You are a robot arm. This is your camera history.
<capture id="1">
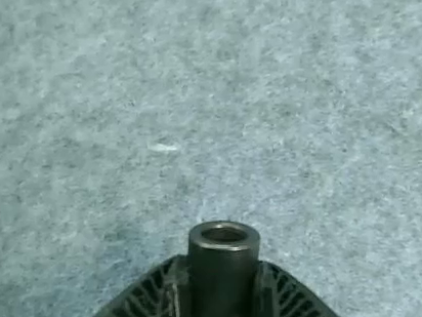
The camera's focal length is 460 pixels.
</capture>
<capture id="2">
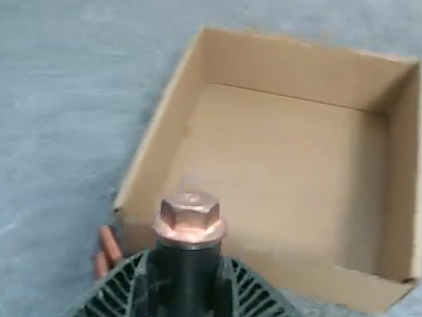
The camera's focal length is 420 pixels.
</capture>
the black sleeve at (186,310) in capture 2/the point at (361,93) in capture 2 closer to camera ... The black sleeve at (186,310) in capture 2
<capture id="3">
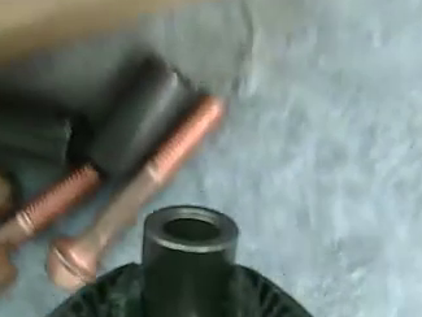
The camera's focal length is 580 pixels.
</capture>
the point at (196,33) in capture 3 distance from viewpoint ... 0.178 meters
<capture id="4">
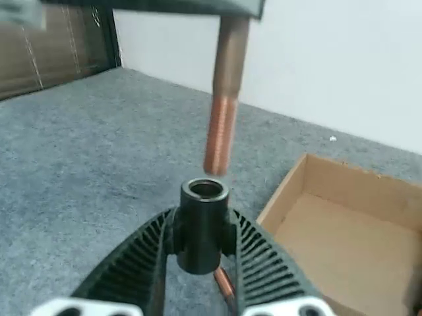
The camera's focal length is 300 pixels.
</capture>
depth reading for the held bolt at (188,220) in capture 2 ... 0.109 meters
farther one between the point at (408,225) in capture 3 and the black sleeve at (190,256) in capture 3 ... The point at (408,225) in capture 3
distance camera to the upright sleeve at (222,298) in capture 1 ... 0.116 meters
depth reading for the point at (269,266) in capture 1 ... 0.124 meters
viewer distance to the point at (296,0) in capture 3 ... 0.173 meters
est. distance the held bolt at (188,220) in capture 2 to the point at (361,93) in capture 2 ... 0.238 meters
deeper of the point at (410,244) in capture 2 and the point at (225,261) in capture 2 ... The point at (410,244) in capture 2
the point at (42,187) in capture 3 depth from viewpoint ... 0.192 meters
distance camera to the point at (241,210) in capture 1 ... 0.179 meters
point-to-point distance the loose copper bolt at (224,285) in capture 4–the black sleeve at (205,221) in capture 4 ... 0.145 meters
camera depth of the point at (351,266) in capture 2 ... 0.243 meters
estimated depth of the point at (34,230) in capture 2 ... 0.263 meters
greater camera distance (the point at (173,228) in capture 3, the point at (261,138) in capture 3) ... The point at (261,138) in capture 3
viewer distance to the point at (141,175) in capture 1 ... 0.187 meters
